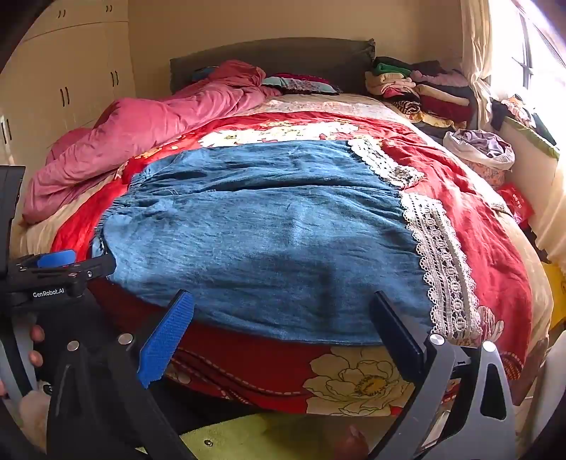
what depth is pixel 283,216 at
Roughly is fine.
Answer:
I'd say 25 centimetres.
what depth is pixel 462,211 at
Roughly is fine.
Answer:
I'd say 25 centimetres.
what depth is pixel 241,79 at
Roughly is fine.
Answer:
I'd say 128 centimetres.
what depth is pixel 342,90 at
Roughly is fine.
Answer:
I'd say 167 centimetres.
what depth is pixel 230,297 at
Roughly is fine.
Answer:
I'd say 19 centimetres.
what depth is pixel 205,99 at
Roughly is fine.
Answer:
I'd say 76 centimetres.
